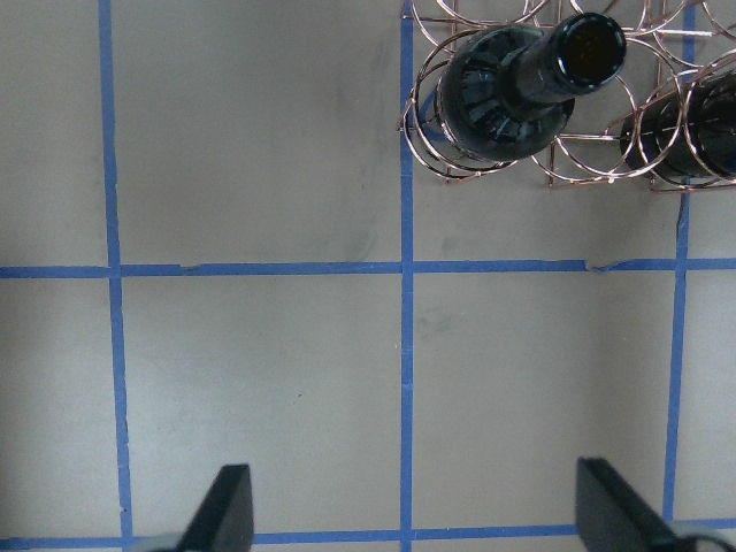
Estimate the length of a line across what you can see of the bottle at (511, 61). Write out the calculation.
Real span ≈ 6.3 cm
Endpoints: (480, 31), (568, 117)
Apparent span = √((568 - 480)² + (117 - 31)²) = 123 px
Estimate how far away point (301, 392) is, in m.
0.457
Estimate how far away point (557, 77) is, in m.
0.194
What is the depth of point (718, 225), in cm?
45.7
